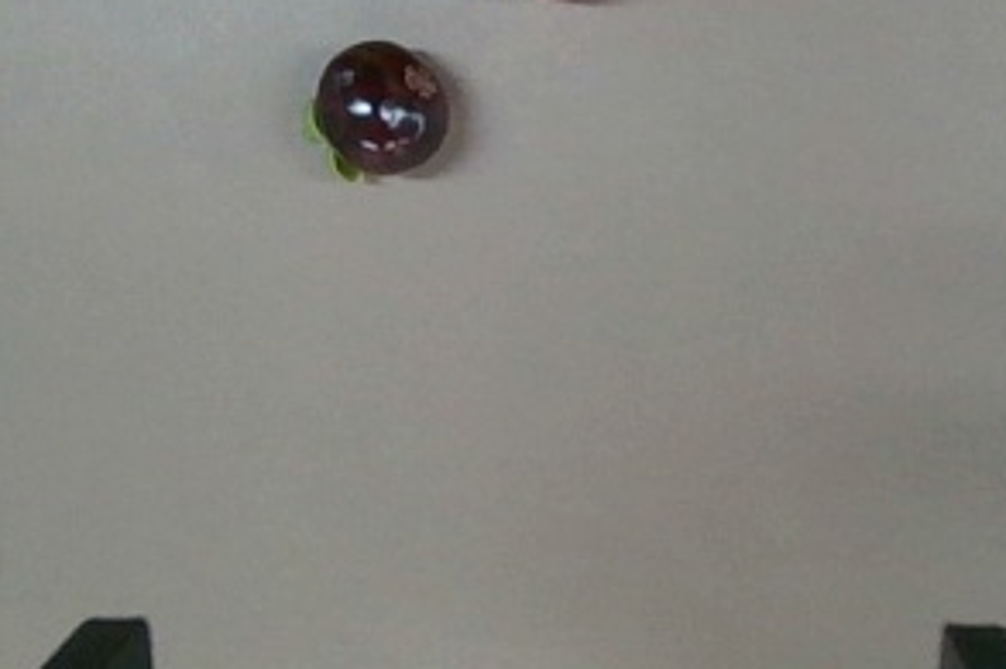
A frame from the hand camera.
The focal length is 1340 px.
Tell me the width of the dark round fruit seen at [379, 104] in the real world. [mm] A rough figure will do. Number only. 59
